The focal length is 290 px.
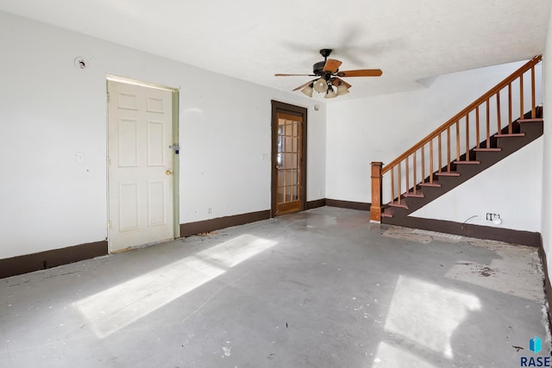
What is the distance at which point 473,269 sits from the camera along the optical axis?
3277mm

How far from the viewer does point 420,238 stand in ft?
15.0

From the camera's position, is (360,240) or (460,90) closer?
(360,240)

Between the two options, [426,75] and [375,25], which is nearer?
[375,25]

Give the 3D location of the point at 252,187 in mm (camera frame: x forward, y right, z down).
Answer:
(5613, -455, 66)

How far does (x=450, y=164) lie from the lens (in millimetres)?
5008

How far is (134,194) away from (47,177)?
3.29 ft

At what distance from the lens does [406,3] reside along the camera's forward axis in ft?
8.95

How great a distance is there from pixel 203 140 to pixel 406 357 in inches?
155

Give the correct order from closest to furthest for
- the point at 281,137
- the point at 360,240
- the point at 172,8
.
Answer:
1. the point at 172,8
2. the point at 360,240
3. the point at 281,137

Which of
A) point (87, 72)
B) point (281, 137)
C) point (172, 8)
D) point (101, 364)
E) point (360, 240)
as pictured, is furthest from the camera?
point (281, 137)

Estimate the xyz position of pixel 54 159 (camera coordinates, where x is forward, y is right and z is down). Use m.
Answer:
(3.27, -2.47, -0.27)

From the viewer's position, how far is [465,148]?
5277mm

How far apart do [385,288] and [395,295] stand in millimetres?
152

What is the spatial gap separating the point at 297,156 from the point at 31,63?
4.80m

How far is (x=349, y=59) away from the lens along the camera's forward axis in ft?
13.9

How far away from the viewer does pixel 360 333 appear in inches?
81.4

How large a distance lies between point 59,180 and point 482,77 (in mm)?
6668

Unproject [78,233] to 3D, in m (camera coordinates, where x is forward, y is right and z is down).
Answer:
(3.49, -2.35, 0.59)

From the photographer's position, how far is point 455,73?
5473 mm

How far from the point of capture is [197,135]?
4629 mm

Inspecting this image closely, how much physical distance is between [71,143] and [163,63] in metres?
1.67

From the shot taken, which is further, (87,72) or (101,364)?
(87,72)
